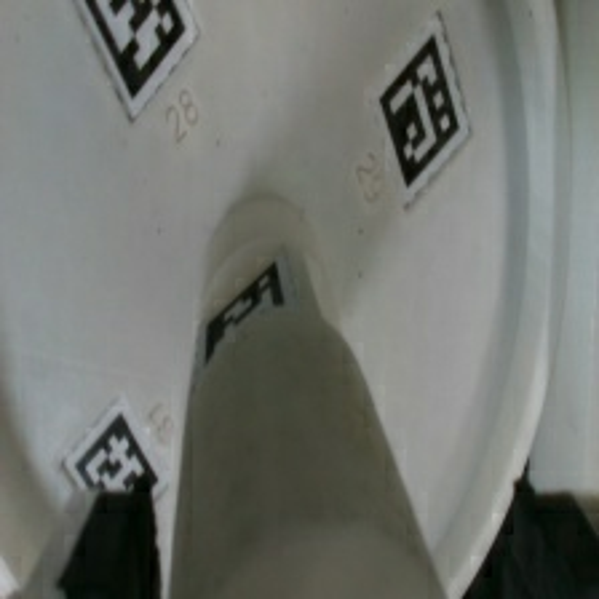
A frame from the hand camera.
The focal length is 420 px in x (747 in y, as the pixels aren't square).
- estimated depth of the spot at pixel x=36, y=335 (metres): 0.133
- lens-to-spot at pixel x=196, y=89 distance (metres): 0.125
- line length the spot at pixel x=466, y=239 to the spot at pixel x=498, y=322 (metres): 0.023
- true distance the spot at pixel x=36, y=335 to the spot at pixel x=38, y=204 (metres): 0.024
- the spot at pixel x=461, y=568 camera depth (metres): 0.165
- depth to the spot at pixel x=466, y=239 (metres): 0.148
- front-most of the spot at pixel x=247, y=212, the spot at pixel x=498, y=322: spot at pixel x=247, y=212
